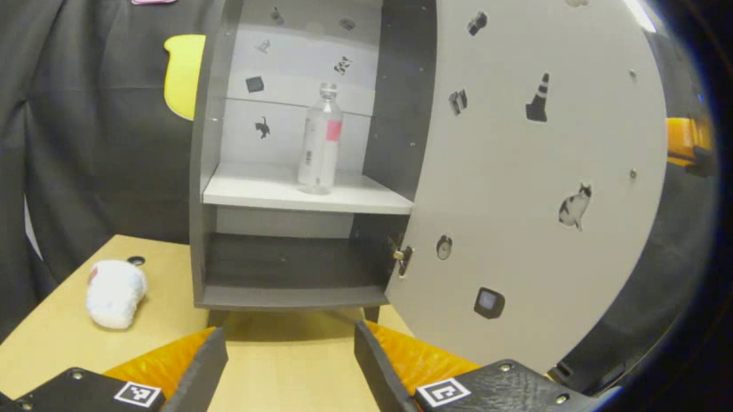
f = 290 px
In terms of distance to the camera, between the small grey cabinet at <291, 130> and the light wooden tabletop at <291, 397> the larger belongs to the small grey cabinet.
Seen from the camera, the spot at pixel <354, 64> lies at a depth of 647 mm.
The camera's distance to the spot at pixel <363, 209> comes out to 473 mm.
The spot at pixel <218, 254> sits 572 mm from the camera.
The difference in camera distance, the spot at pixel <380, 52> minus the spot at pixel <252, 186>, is 199 mm.
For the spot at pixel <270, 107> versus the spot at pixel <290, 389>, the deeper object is the spot at pixel <270, 107>.
